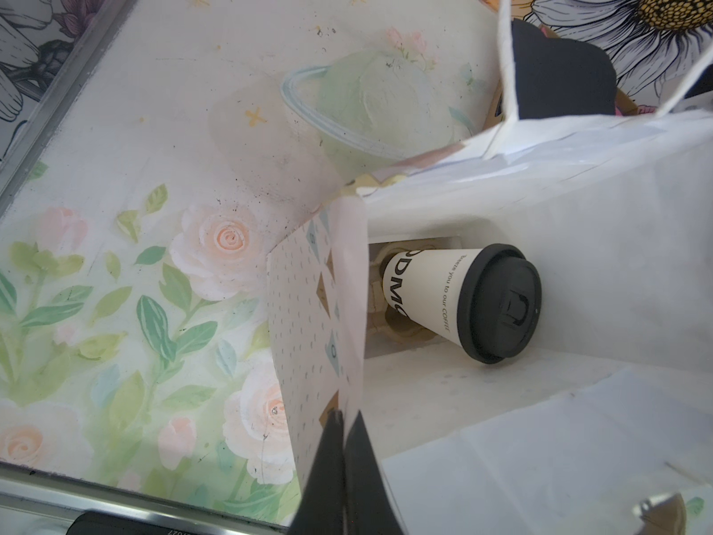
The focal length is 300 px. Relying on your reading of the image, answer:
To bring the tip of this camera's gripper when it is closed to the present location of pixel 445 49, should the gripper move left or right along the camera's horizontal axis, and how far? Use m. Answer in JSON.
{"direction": "right", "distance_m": 0.131}

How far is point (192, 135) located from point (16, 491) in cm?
32.8

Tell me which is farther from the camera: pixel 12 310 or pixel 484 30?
pixel 484 30

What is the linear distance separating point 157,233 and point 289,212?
131 mm

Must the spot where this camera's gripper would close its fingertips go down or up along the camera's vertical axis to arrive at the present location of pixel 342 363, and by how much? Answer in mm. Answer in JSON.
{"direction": "up", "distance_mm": 19}

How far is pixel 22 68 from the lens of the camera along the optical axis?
248 mm

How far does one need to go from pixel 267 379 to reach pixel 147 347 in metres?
0.116

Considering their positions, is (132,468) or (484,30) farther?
(484,30)

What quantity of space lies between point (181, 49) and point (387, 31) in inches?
10.22

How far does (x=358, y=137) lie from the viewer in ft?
1.219

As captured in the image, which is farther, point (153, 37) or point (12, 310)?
point (153, 37)

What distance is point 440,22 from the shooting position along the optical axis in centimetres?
43.1

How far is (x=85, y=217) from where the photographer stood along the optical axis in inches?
10.62

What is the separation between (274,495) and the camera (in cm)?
30.5

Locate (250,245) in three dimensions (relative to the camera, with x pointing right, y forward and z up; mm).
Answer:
(-114, 316, 22)

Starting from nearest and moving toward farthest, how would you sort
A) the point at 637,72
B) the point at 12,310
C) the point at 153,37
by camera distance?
the point at 12,310, the point at 153,37, the point at 637,72

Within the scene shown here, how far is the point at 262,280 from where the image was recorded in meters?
0.317

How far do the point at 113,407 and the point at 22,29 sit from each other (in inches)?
12.46

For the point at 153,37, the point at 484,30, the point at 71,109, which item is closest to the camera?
the point at 71,109

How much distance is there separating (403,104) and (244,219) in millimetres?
253

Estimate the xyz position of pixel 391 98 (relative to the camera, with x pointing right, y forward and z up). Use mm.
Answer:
(46, 393, 210)

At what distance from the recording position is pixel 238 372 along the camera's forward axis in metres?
0.302

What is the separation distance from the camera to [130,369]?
0.272 meters

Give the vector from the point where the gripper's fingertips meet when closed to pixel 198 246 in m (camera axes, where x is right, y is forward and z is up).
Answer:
(-0.158, 0.203, 0.068)

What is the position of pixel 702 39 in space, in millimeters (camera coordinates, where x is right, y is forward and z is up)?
(498, 441, 307)

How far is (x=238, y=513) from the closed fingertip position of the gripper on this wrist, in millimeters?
286

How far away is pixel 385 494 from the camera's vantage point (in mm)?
65
